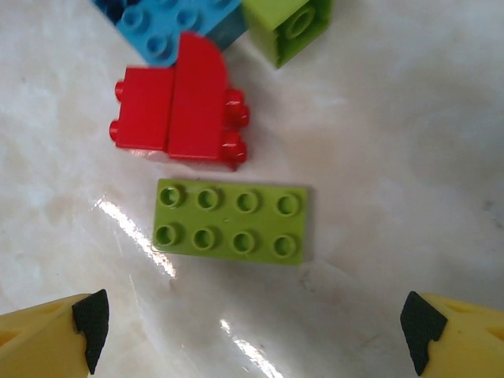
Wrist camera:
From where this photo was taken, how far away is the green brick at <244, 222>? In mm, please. 127 mm
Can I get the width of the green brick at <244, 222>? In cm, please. 3.1 cm
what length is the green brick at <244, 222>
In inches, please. 2.5 in
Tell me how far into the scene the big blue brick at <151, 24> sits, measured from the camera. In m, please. 0.129 m
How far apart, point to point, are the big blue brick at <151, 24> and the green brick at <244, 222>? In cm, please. 9.2 cm
